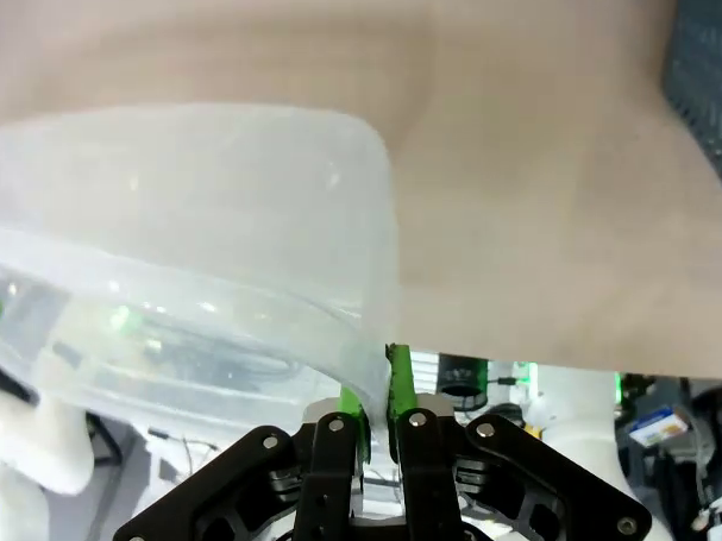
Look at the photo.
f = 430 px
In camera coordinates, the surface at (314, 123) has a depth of 0.287 m.
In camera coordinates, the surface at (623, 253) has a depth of 0.312 m.
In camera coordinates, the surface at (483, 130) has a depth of 0.270 m.
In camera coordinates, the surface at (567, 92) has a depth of 0.237 m.
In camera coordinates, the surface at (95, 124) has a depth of 0.309 m.
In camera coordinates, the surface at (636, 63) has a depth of 0.210 m.
